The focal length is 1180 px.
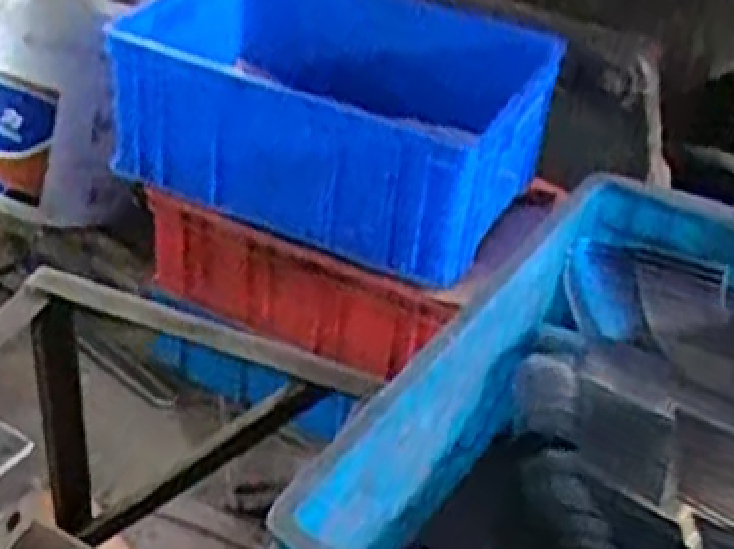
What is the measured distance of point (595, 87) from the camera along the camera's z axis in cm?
158.1

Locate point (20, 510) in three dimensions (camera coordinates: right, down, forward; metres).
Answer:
(-0.148, 0.101, 0.500)

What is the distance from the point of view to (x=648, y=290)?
873 mm

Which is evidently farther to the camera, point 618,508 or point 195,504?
point 195,504

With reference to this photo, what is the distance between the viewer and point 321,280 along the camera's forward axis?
1453mm

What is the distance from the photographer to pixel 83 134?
184.4 cm

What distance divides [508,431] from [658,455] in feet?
0.324

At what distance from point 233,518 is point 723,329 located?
81.4 cm

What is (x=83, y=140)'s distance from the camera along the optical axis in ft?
6.052

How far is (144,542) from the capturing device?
4.838 feet

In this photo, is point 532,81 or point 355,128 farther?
point 532,81

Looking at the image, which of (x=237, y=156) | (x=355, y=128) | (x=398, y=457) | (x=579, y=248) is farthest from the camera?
(x=237, y=156)

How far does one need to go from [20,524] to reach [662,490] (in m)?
0.442

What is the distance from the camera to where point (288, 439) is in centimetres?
162.4

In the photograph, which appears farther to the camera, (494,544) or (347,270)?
(347,270)

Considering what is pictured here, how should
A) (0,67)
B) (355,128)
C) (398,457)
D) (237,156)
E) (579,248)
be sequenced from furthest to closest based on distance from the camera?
(0,67)
(237,156)
(355,128)
(579,248)
(398,457)

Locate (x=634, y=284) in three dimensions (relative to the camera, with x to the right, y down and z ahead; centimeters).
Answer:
(19.5, 0.7, 87.4)

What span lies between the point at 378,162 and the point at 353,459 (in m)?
0.718

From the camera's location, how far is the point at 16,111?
1.887 m

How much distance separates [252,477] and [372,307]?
0.923ft

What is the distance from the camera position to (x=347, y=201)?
1.435m

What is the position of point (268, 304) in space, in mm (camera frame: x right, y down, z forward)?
(-125, 38, 1502)

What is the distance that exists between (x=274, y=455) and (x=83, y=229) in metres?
0.553
